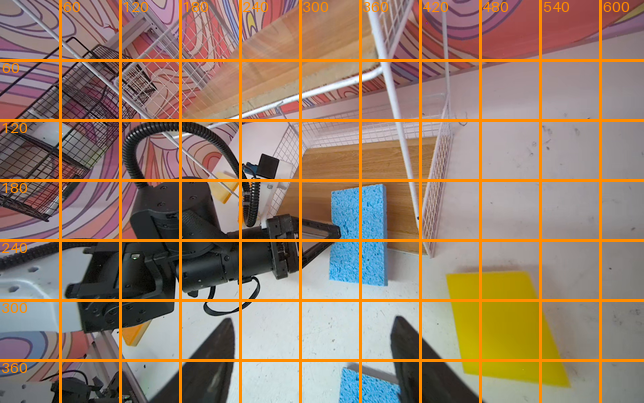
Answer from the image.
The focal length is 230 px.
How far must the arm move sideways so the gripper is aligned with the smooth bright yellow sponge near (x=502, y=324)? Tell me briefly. Maybe 17.9 cm to the right.
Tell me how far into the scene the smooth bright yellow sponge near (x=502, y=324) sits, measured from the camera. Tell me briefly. I'd say 20.7 cm.
